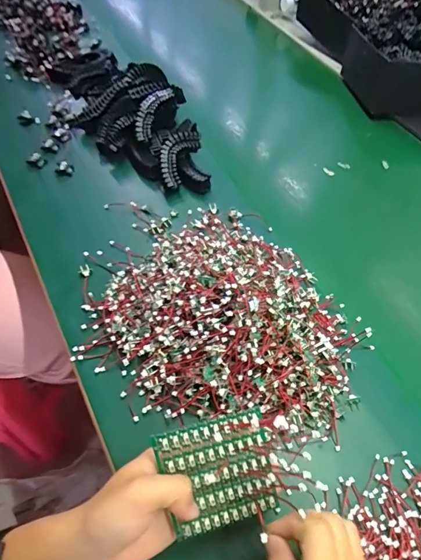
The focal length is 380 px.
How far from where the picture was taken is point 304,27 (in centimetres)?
104.0

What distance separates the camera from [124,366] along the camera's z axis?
0.400m

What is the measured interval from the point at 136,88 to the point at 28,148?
0.615 feet

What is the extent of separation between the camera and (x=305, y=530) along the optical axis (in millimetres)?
217

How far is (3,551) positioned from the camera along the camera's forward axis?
262 millimetres

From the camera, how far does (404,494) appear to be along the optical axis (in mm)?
297

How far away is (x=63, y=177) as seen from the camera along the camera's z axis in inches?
24.78

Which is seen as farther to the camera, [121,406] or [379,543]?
[121,406]

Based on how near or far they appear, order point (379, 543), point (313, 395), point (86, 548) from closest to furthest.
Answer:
point (86, 548) → point (379, 543) → point (313, 395)

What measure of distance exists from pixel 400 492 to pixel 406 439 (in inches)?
12.48

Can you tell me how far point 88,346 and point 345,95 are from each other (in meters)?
0.820

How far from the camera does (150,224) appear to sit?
55.1cm

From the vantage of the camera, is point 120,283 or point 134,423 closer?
point 134,423

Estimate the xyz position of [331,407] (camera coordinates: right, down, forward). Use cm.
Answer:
(12.4, 13.5, 36.0)

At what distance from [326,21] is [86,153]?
26.03 inches

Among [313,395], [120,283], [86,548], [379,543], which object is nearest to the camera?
[86,548]

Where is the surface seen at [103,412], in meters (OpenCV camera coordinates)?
(-0.103, 0.137, 0.373)

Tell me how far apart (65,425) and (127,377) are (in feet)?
2.840

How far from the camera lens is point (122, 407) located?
378mm

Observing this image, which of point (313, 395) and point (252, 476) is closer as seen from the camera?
point (252, 476)

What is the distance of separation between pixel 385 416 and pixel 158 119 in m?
0.592

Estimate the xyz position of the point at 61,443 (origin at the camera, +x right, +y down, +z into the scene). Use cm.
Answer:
(-43.2, 49.9, 111.4)

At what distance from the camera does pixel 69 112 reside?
70.8cm
